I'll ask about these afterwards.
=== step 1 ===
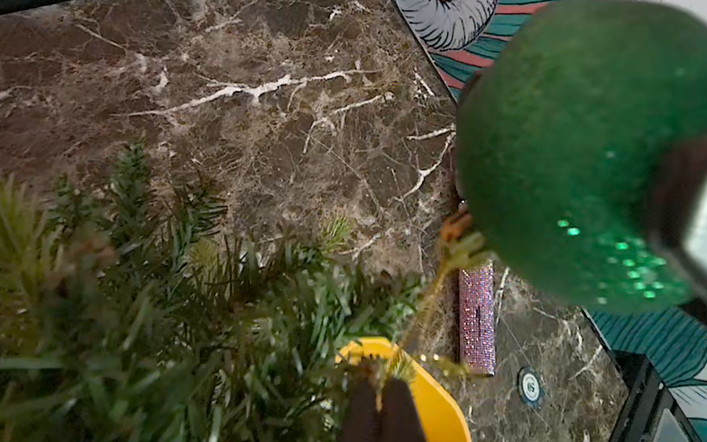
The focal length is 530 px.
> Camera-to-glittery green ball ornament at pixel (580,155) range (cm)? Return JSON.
{"answer_cm": 8.0}
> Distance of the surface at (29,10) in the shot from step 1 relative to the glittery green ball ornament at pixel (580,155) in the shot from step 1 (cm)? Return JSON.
{"answer_cm": 53.2}
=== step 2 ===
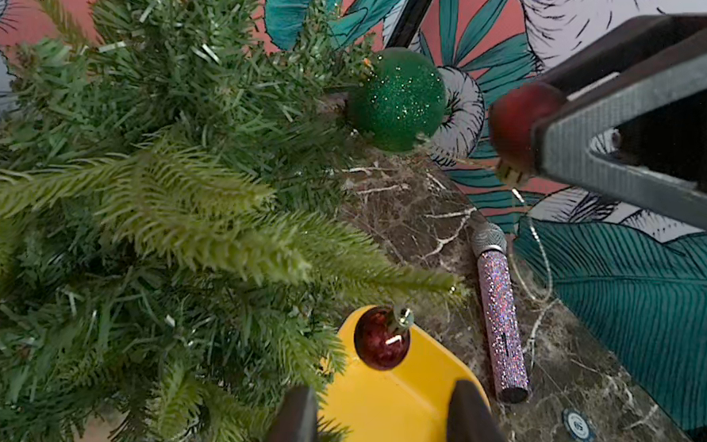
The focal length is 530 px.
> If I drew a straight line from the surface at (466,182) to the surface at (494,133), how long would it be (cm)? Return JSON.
{"answer_cm": 82.2}
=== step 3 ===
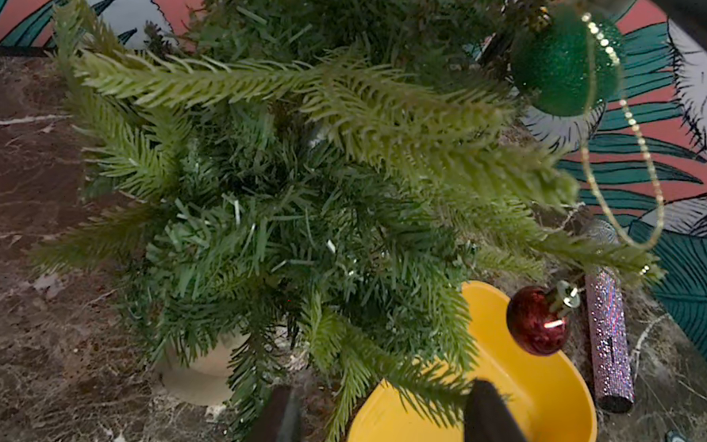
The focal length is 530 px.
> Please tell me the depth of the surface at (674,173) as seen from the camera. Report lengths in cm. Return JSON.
{"answer_cm": 76.4}
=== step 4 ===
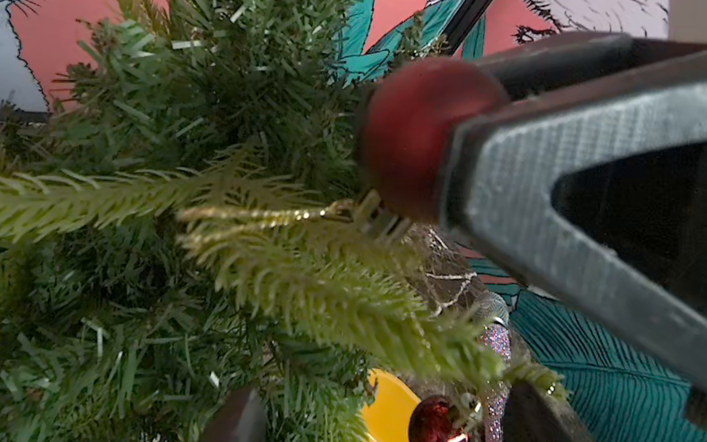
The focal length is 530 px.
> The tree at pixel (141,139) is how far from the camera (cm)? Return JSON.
{"answer_cm": 19.3}
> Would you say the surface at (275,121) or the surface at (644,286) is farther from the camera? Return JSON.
{"answer": "surface at (275,121)"}
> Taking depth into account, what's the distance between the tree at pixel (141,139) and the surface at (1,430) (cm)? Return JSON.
{"answer_cm": 8.9}
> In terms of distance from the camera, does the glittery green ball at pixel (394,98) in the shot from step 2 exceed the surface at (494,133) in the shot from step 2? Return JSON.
{"answer": true}
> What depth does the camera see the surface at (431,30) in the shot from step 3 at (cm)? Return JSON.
{"answer_cm": 21.8}
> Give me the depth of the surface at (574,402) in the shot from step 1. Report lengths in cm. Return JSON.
{"answer_cm": 69.7}
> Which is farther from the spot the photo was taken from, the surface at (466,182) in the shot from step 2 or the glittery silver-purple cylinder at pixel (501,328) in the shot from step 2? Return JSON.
{"answer": "surface at (466,182) in the shot from step 2"}
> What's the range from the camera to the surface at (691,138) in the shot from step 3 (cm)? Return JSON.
{"answer_cm": 73.5}
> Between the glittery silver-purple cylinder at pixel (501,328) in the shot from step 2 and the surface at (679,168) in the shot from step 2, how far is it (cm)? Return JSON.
{"answer_cm": 53.3}
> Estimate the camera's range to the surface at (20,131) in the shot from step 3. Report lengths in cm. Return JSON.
{"answer_cm": 49.6}
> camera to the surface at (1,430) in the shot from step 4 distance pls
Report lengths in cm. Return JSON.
{"answer_cm": 17.6}
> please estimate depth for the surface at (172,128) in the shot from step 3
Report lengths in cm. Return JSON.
{"answer_cm": 24.8}
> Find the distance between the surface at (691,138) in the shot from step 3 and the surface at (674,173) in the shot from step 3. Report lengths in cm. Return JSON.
{"answer_cm": 5.4}
